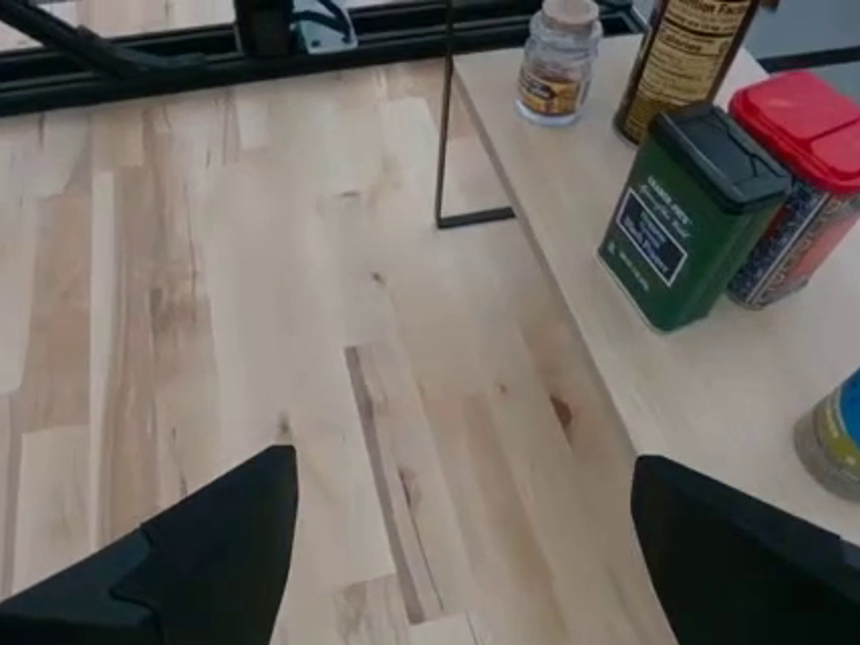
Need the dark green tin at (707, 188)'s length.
8 cm.

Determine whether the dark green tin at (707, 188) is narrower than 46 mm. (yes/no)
No.

